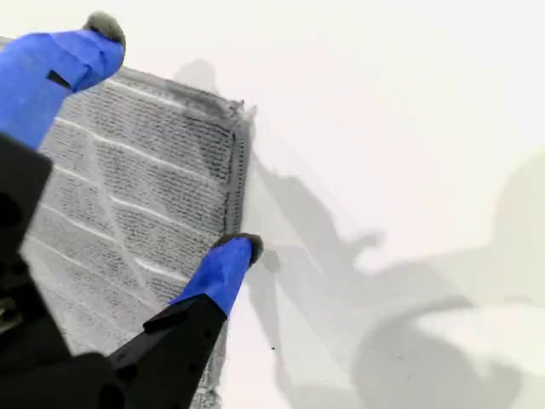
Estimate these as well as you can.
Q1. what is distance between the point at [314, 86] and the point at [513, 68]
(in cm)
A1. 6.5

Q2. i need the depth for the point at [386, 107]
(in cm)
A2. 13.5

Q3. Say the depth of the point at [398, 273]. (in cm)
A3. 14.5

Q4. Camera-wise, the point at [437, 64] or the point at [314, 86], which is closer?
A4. point at [437, 64]

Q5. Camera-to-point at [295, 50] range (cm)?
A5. 14.9

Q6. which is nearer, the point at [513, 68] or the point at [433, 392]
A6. point at [513, 68]

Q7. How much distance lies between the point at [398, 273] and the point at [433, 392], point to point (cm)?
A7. 4.7

